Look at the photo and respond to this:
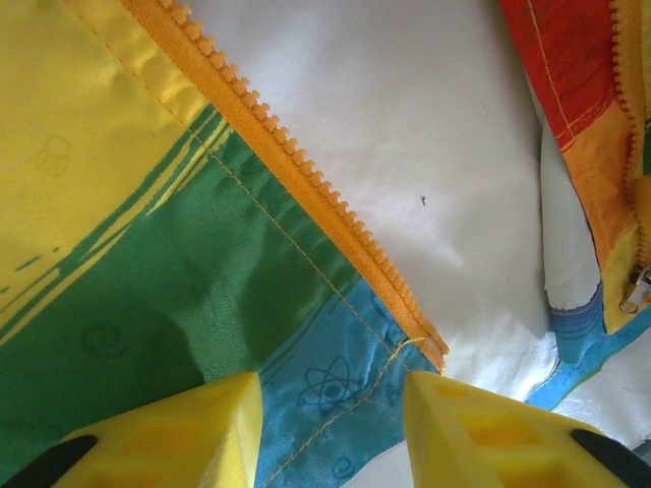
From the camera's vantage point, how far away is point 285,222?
0.328ft

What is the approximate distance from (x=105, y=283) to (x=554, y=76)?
13.0 cm

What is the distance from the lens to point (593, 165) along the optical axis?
0.419ft

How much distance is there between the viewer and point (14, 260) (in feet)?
0.248

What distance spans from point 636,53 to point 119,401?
165mm

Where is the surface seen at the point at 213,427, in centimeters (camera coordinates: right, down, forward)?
(-1.9, 3.1, 6.7)

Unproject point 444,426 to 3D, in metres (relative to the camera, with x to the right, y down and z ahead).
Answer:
(0.020, 0.031, 0.066)

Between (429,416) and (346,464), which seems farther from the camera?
(346,464)

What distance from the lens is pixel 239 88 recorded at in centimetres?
9.0

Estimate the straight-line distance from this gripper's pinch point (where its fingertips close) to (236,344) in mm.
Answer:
26

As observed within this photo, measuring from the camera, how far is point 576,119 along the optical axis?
0.395ft

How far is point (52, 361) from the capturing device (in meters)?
0.081

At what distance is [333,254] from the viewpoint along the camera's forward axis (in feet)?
0.349

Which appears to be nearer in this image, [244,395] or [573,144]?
[244,395]

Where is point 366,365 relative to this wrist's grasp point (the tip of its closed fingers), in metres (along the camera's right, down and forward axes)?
(0.010, 0.000, 0.020)

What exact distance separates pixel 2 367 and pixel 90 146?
4.7 centimetres

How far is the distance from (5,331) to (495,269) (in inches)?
5.45

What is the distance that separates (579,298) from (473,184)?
0.207ft

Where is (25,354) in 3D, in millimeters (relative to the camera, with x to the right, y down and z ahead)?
(-60, 22, 79)

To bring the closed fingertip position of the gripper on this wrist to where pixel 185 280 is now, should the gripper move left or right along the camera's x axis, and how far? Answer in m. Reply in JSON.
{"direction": "left", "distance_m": 0.034}

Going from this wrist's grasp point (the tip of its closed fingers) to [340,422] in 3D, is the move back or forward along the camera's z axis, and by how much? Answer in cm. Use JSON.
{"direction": "forward", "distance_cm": 2.3}

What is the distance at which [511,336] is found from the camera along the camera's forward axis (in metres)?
0.145

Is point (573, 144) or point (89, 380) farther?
point (573, 144)

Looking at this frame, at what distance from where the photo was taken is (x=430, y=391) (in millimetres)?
79

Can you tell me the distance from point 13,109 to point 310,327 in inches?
3.10
